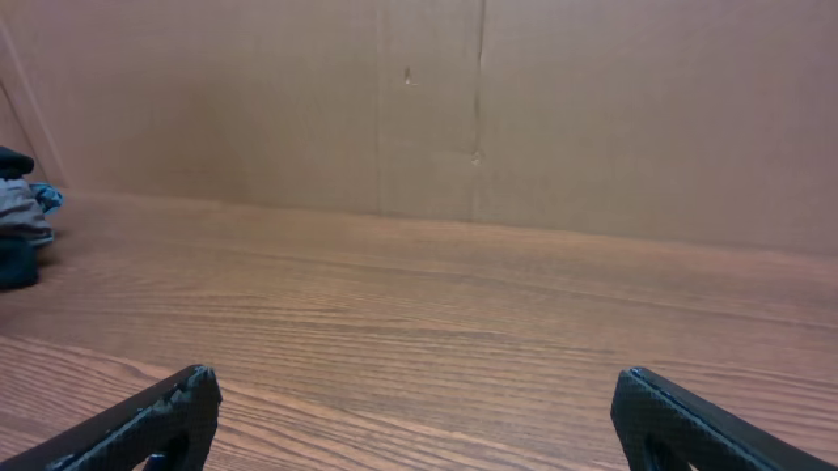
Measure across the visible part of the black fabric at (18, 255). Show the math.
True span ≈ 5.9 cm
Opposite edges: (18, 237), (18, 287)
Span in pixels = 287 - 237 = 50 px
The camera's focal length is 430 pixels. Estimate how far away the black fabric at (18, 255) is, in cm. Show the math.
Depth = focal length * true span / span in pixels = 430 * 5.9 / 50 = 50.7 cm
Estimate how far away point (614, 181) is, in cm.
57.0
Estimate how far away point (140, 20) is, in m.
0.65
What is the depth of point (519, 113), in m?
0.57
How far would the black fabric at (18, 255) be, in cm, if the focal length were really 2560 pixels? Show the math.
Depth = focal length * true span / span in pixels = 2560 * 5.9 / 50 = 302.1 cm
